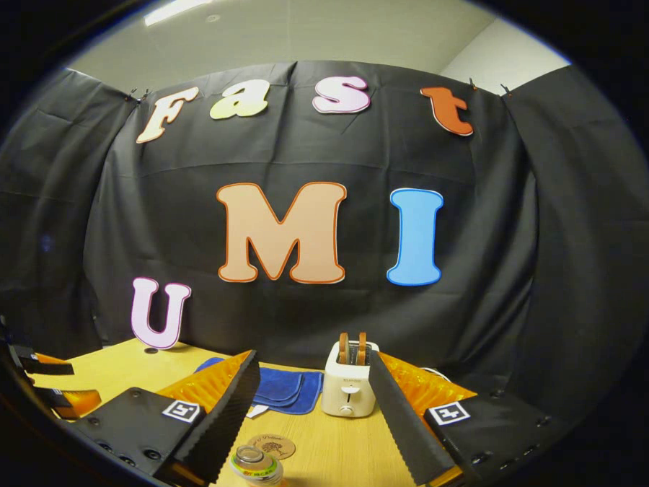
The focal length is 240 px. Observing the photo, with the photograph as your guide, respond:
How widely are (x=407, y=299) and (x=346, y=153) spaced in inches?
20.47

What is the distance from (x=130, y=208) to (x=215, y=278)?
56.1 centimetres

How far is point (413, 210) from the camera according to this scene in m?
0.613

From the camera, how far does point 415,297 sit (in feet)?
2.012

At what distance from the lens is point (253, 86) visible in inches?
28.03

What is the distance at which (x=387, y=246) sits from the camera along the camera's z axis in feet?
2.066

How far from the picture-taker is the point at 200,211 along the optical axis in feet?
2.219

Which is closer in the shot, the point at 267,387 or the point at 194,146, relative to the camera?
the point at 267,387

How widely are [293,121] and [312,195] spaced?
0.324 meters

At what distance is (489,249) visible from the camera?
594mm

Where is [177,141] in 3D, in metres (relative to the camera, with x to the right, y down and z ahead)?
(-0.591, -0.479, 0.709)

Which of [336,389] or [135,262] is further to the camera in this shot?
[135,262]

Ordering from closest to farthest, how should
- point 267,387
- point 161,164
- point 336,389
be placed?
point 336,389 → point 267,387 → point 161,164

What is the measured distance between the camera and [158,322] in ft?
2.255

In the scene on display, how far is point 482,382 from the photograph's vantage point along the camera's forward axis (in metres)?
0.506

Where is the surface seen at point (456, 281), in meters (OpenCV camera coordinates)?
(0.392, 0.122, 0.599)

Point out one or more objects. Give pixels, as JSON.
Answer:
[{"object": "bottle", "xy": [257, 469]}]

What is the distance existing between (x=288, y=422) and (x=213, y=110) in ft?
3.857
